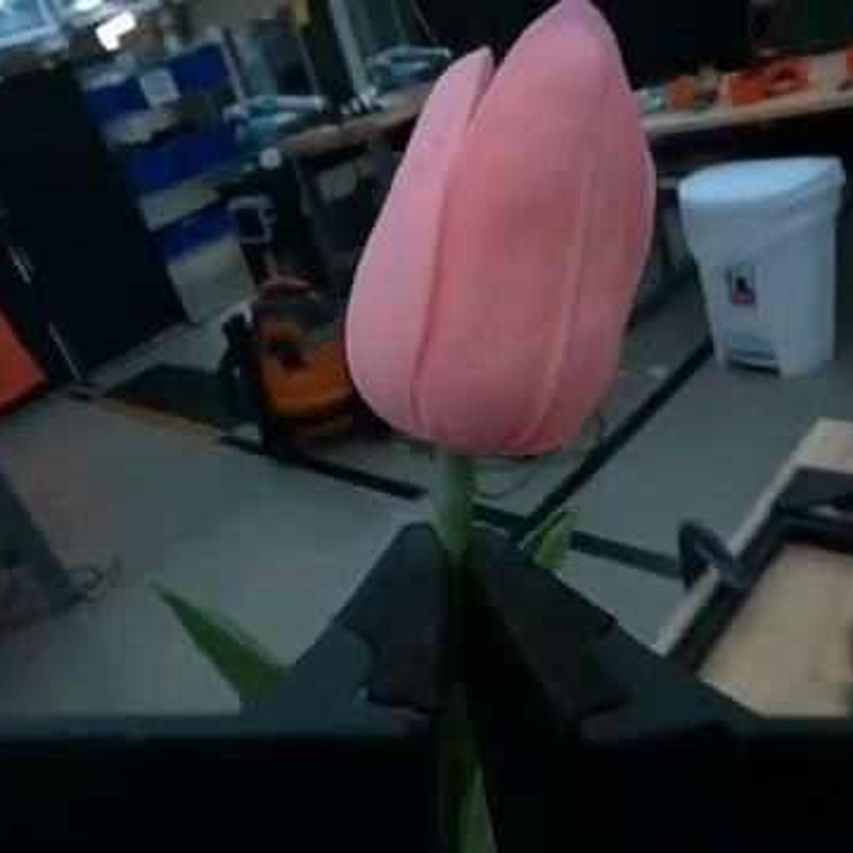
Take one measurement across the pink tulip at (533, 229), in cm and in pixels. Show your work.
Real span ≈ 3.2 cm
Edge pixels: (391, 191), (645, 259)
Span in the image = √((645 − 391)² + (259 − 191)²) = 263 px
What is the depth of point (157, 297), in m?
4.929
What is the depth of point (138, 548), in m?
2.706
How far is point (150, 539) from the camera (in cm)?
273.3
